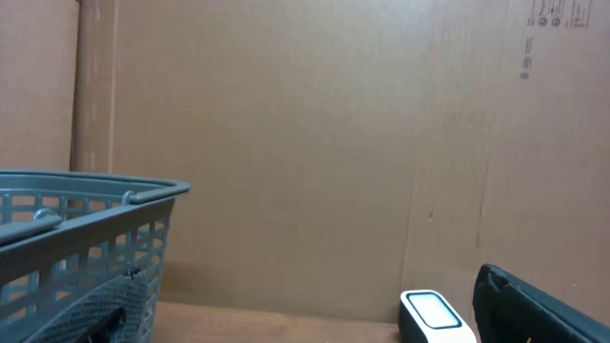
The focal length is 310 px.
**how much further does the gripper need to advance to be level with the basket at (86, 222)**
11.8 centimetres

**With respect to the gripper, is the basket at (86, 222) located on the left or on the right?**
Left

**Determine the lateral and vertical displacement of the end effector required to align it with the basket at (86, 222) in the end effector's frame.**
16.4 centimetres to the left, 6.3 centimetres down

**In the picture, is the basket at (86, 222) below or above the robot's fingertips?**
Above

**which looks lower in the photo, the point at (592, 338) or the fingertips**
The point at (592, 338)

